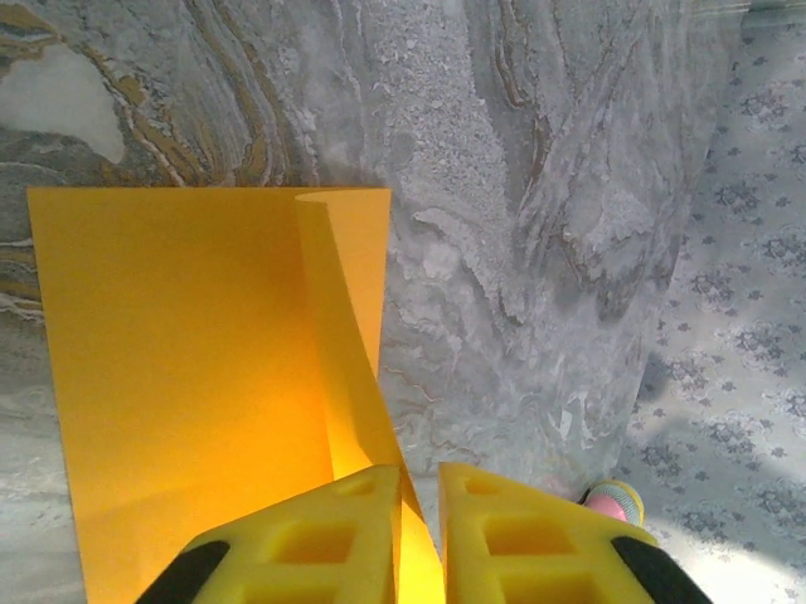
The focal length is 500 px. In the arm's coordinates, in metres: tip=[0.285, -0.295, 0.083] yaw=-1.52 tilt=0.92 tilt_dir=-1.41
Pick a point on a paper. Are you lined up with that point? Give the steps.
Paper: at (190, 365)
Where the gripper would land if it went straight down: (229, 387)
Offset right in the picture ~ -0.009 m
Offset up in the picture ~ 0.009 m
Picture right, in the arm's axes = (cos(yaw), sin(yaw)) = (cos(-1.52), sin(-1.52)) = (0.051, -0.999)
Picture up, in the arm's axes = (-sin(yaw), cos(yaw)) = (0.999, 0.051)
Move = offset right * picture right + offset up * picture up = -0.009 * (0.051, -0.999) + 0.009 * (0.999, 0.051) = (0.009, 0.009) m
Target = tip + move = (0.285, -0.295) + (0.009, 0.009) = (0.294, -0.286) m
Distance to move = sqrt(0.009**2 + 0.009**2) = 0.013 m
Lined up (within 0.02 m)? 0.013 < 0.02, so yes
